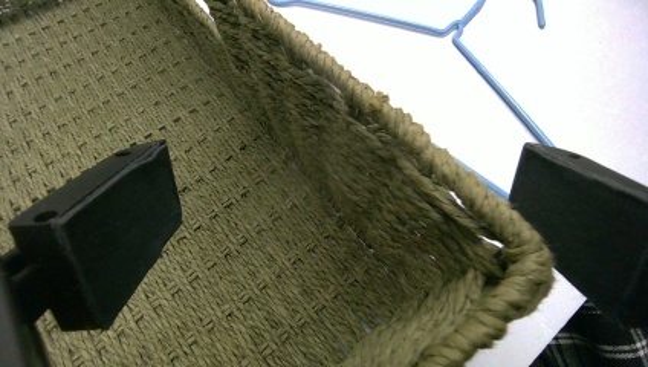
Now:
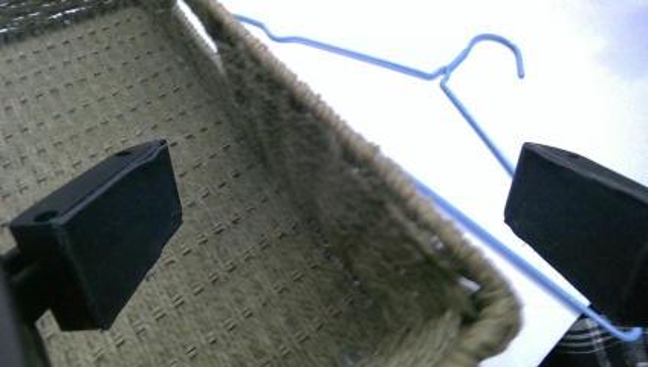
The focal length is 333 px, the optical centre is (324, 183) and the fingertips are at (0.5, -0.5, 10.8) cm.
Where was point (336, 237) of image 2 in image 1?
[348, 204]
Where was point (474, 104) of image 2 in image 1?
[489, 58]
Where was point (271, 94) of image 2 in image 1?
[269, 52]
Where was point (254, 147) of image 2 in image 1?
[259, 118]
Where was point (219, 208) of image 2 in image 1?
[227, 182]
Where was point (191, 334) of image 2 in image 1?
[206, 308]
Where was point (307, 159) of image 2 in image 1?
[312, 121]
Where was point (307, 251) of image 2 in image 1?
[319, 221]
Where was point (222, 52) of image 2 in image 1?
[214, 12]
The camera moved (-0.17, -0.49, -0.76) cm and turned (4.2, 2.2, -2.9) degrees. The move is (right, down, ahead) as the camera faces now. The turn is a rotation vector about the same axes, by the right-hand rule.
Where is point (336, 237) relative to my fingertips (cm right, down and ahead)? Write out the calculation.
In image 1: (348, 204)
Lens distortion: small
With the camera's turn undone = (348, 204) rotated by (-4.2, -2.2, 2.9) degrees = (334, 229)
Parallax in y = 229 − 237 = -8 px, too small to triangulate
Estimated depth ≈ 18.0 cm
Right of the camera = (x − centre x) × depth ÷ focal length = (336 − 324) × 18.0 ÷ 333 = 0.6 cm
Down from the camera = (y − centre y) × depth ÷ focal length = (237 − 183) × 18.0 ÷ 333 = 2.9 cm
Offset = (right, down, depth) − fingertips = (0.6, 2.9, 18.0) − (0.5, -0.5, 10.8) = (0.1, 3.4, 7.2) cm
Would closing now pinch that exact spot? no
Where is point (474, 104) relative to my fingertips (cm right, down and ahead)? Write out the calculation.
In image 1: (489, 58)
Lens distortion: small
With the camera's turn undone = (489, 58) rotated by (-4.2, -2.2, 2.9) degrees = (475, 95)
Parallax in y = 95 − 104 = -9 px, too small to triangulate
Estimated depth ≈ 27.8 cm
Right of the camera = (x − centre x) × depth ÷ focal length = (474 − 324) × 27.8 ÷ 333 = 12.5 cm
Down from the camera = (y − centre y) × depth ÷ focal length = (104 − 183) × 27.8 ÷ 333 = -6.6 cm
Offset = (right, down, depth) − fingertips = (12.5, -6.6, 27.8) − (0.5, -0.5, 10.8) = (12.0, -6.1, 17.0) cm
Would closing now pinch that exact spot? no
